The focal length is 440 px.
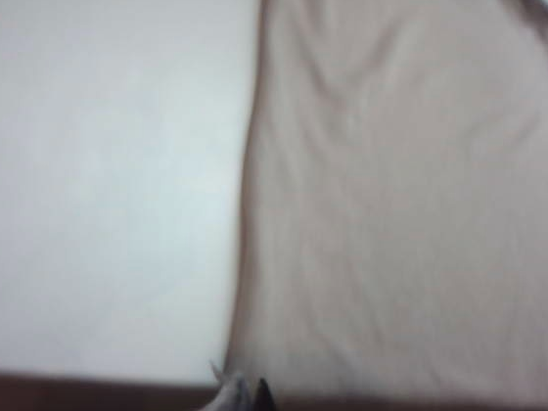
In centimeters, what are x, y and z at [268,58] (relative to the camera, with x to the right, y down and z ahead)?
(-0.3, -9.0, 27.4)

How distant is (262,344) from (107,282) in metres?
0.070

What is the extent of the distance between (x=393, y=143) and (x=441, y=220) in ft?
0.210

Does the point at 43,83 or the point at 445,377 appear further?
the point at 445,377

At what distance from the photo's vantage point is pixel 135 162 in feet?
0.637

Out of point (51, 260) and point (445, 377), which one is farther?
point (445, 377)

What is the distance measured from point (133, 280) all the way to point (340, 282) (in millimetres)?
108

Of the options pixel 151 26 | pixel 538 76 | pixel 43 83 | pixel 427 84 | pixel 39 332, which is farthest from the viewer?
pixel 538 76

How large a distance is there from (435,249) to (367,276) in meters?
0.073

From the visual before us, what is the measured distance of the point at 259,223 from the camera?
0.715ft

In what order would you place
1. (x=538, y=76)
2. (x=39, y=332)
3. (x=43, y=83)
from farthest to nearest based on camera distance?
(x=538, y=76), (x=43, y=83), (x=39, y=332)

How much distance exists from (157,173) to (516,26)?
579mm

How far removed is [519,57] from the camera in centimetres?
54.0

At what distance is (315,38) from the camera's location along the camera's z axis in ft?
1.015

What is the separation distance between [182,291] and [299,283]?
0.061m

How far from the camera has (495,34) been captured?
0.524m

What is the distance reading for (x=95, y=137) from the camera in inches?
7.43

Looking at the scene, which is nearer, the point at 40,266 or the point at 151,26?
the point at 40,266

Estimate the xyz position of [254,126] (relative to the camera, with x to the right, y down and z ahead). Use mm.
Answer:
(-10, -43, 243)

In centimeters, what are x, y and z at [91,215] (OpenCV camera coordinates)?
(-7.0, 0.4, 17.4)

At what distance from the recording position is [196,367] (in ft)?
0.569

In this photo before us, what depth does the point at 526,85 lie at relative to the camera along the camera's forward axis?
516mm

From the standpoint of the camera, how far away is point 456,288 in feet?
0.943
